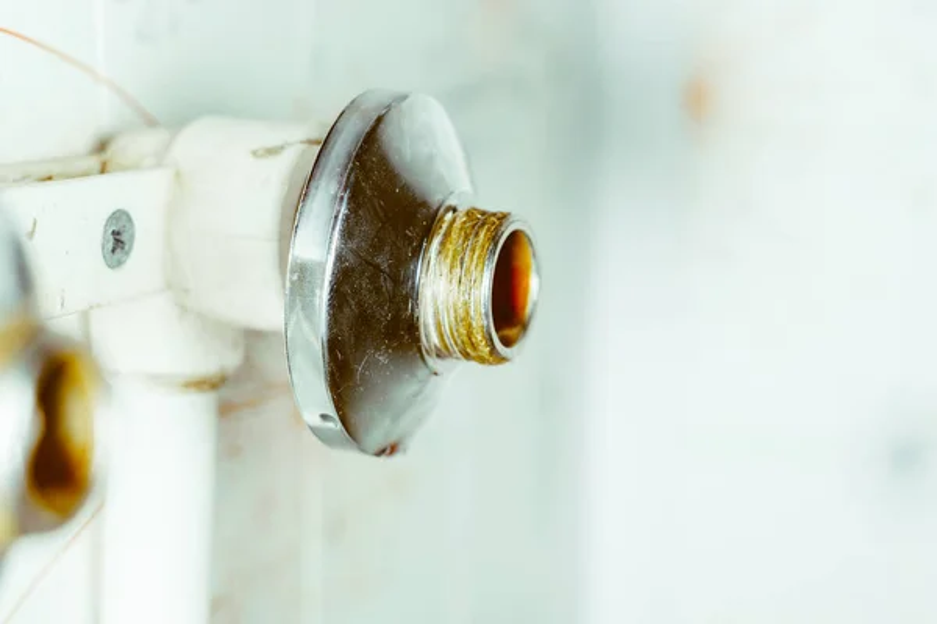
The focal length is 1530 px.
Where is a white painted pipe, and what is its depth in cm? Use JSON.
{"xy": [236, 216], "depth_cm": 24.9}
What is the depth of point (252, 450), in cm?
30.2
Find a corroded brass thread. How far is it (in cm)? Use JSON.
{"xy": [477, 286], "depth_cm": 25.6}
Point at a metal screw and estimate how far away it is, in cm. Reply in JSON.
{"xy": [117, 239], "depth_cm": 23.9}
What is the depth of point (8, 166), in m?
0.24
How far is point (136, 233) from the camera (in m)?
0.24
